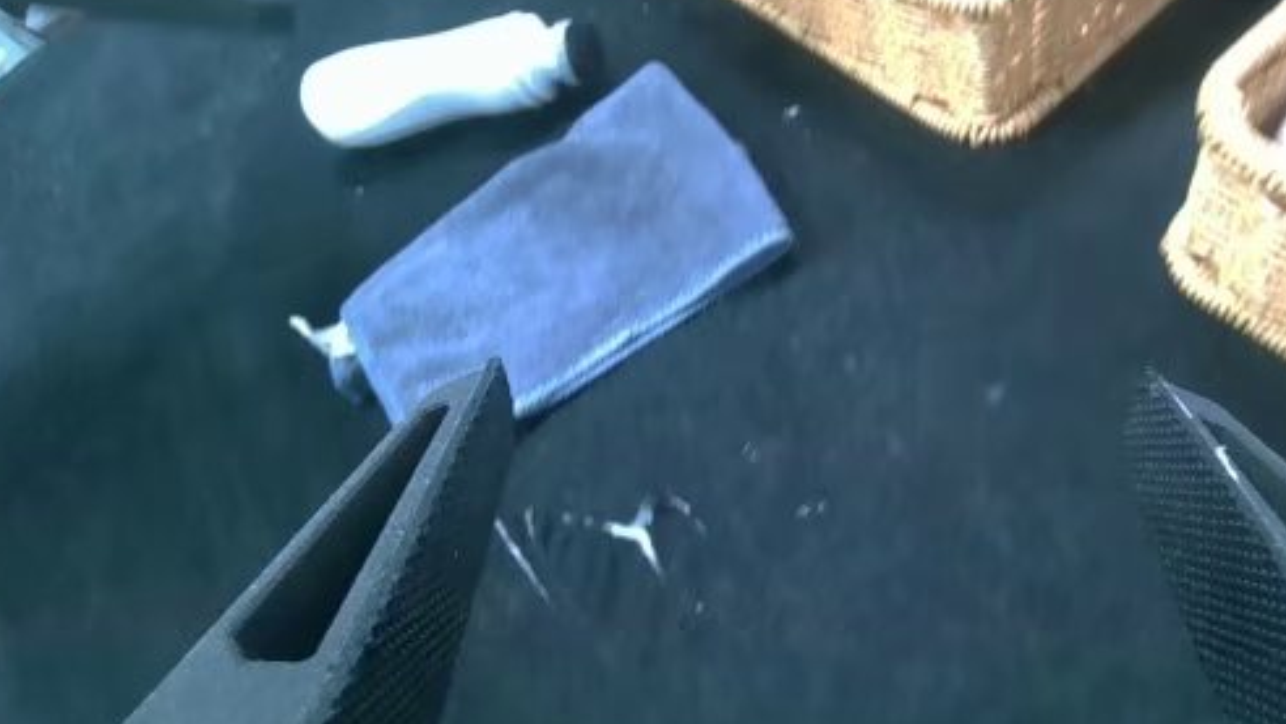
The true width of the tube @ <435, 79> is 4.1 centimetres.
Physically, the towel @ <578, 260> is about 17.1 centimetres in length.
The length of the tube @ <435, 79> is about 14.6 centimetres.
